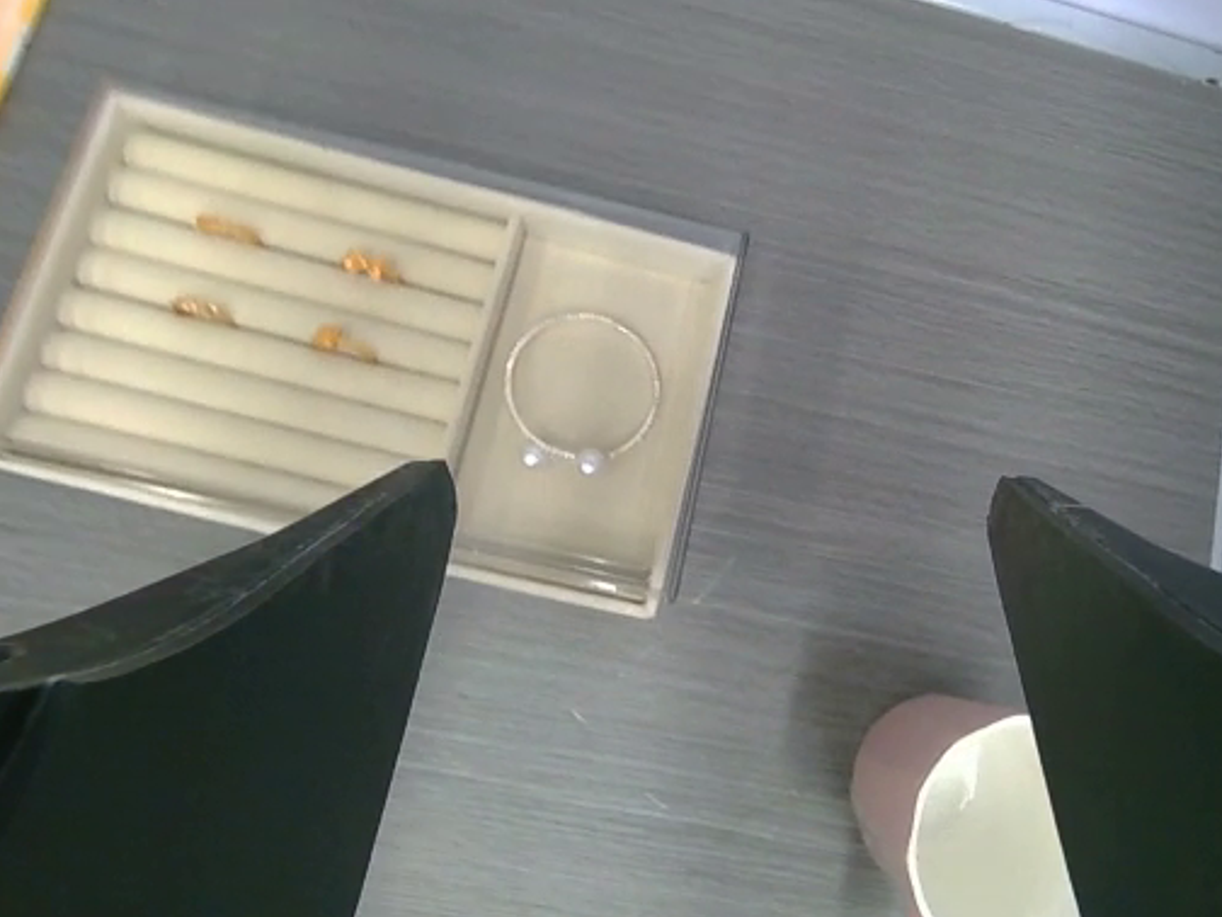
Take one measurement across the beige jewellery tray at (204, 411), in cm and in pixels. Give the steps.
True span ≈ 23.3 cm
Edges: (24, 272), (705, 429)
Span in pixels = √((705 - 24)² + (429 - 272)²) = 699 px
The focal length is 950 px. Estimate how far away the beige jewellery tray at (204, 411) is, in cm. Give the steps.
Distance from the camera = focal length × true span / span in pixels = 950 × 23.3 / 699 = 31.7 cm
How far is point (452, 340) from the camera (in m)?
0.341
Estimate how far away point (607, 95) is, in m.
0.462
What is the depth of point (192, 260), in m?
0.330
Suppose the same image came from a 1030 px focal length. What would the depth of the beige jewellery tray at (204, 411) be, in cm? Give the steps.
Distance from the camera = focal length × true span / span in pixels = 1030 × 23.3 / 699 = 34.3 cm
